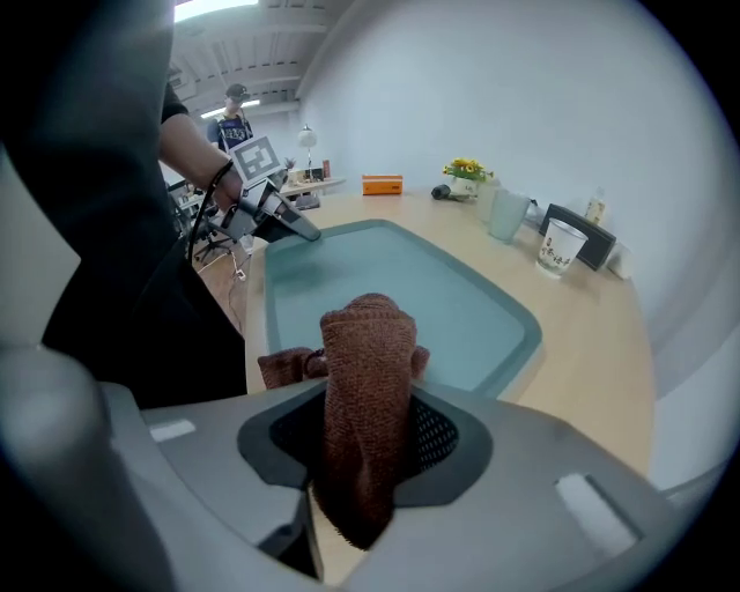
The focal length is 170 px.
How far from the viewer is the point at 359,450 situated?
7.0cm

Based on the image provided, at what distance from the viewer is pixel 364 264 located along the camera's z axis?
9.78 inches

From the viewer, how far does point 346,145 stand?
5.619 ft

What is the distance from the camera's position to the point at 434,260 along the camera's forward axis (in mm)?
256

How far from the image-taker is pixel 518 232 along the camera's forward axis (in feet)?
1.190

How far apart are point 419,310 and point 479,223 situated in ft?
1.220

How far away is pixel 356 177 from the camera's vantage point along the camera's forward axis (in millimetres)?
1790

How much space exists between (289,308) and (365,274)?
105mm

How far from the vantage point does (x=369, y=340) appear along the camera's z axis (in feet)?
0.277

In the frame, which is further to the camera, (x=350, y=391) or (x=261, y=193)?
(x=261, y=193)

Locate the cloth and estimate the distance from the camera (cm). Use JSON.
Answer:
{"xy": [368, 347], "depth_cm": 8.3}

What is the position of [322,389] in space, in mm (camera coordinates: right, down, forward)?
(-25, 53, 85)

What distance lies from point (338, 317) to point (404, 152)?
145.9cm

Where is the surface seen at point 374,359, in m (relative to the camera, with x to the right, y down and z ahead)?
(0.003, 0.033, 0.081)

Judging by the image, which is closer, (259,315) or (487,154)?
(259,315)

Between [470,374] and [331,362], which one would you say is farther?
[470,374]

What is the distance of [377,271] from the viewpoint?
9.30 inches

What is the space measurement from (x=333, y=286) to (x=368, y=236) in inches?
5.90
